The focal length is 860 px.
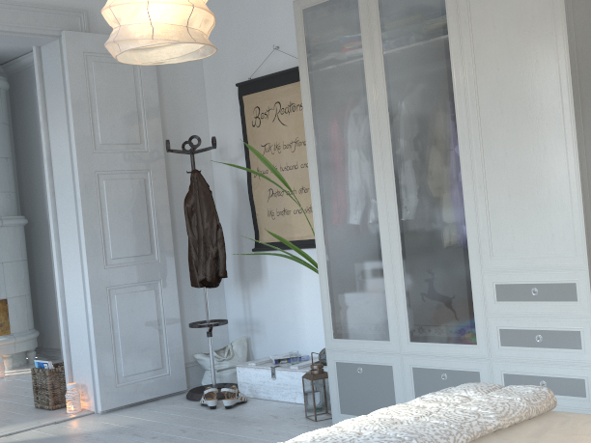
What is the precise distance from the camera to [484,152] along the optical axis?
3.65 m

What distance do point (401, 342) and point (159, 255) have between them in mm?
2088

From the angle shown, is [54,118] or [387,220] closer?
[387,220]

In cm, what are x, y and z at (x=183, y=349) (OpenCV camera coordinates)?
(-75, 87, 574)

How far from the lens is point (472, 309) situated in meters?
6.40

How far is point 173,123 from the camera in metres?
5.81

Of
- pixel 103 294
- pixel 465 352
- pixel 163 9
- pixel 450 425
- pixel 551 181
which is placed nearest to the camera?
pixel 450 425

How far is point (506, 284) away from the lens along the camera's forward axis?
142 inches

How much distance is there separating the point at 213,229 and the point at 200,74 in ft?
4.20

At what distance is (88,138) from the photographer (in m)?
5.23

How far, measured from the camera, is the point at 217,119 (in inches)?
234

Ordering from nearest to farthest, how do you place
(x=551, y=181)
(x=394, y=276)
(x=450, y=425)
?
(x=450, y=425)
(x=551, y=181)
(x=394, y=276)

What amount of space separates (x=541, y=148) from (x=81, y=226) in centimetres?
287

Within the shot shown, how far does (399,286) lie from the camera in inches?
158

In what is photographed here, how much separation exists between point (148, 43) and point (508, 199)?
1807 mm

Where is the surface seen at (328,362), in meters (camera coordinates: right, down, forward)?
(0.17, 0.72, 4.35)

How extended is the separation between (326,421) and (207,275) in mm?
1318

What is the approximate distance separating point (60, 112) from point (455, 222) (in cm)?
283

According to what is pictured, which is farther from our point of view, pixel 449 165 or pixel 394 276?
pixel 449 165

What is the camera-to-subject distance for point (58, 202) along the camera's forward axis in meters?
5.36

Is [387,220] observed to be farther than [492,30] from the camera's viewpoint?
Yes

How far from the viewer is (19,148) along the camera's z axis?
815 cm

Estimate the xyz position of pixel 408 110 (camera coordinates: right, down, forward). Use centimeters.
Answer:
(88, -87, 674)
